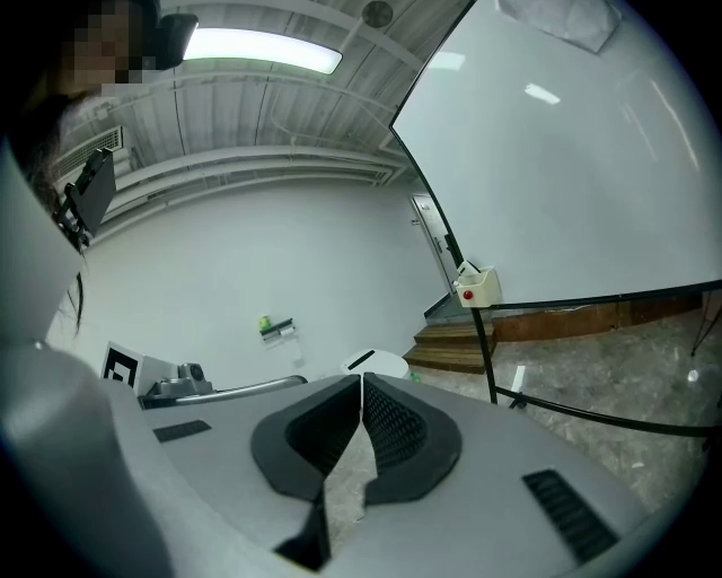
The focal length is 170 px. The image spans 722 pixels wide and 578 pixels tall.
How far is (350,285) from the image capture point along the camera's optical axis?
1832 mm

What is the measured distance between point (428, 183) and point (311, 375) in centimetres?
162.6

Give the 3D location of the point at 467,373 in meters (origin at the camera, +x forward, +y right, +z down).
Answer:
(1.311, 0.944, 0.754)

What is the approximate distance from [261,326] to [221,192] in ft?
4.592

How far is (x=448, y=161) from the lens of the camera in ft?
1.543

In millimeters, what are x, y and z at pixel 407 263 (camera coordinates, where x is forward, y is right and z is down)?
(2415, 650, -377)

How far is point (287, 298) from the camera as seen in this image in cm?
145.8

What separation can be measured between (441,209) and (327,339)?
55.42 inches

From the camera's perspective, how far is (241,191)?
1391 millimetres

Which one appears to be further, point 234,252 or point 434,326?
point 434,326

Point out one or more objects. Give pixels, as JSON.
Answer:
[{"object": "whiteboard", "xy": [564, 171]}]

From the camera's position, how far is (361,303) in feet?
6.082

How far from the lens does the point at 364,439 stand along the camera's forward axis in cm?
108.1

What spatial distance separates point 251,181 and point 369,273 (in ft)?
5.314

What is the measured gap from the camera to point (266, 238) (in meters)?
1.462

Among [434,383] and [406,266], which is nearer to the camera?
[434,383]

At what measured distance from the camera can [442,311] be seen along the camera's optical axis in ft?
7.846
